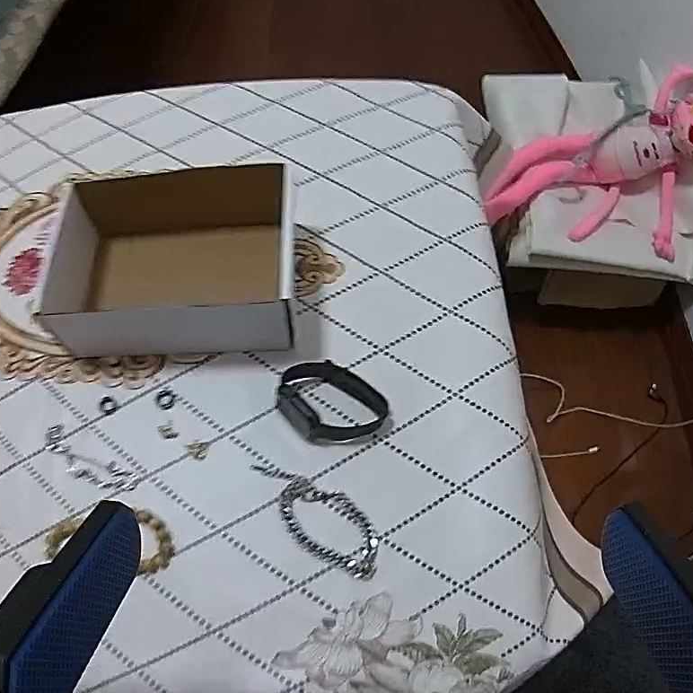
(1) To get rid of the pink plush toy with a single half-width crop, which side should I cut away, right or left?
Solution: Right
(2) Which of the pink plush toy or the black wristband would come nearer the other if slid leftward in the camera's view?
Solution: The pink plush toy
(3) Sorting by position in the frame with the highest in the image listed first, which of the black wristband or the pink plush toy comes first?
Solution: The pink plush toy
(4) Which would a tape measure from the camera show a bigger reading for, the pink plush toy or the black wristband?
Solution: The pink plush toy
